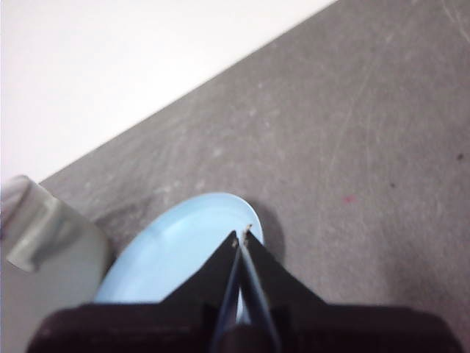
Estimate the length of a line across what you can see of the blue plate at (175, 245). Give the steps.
Real size ≈ 18.9 cm
Edges: (98, 293), (250, 206)
Apparent size = √((250 - 98)² + (293 - 206)²) = 175 px
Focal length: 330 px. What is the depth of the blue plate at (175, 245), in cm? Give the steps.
Depth = focal length · real size / apparent size = 330 · 18.9 / 175 = 35.6 cm
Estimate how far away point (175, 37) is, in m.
0.727
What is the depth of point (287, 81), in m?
0.531
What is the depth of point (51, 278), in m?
0.315
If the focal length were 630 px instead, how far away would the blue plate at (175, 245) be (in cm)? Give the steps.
Depth = focal length · real size / apparent size = 630 · 18.9 / 175 = 68.0 cm
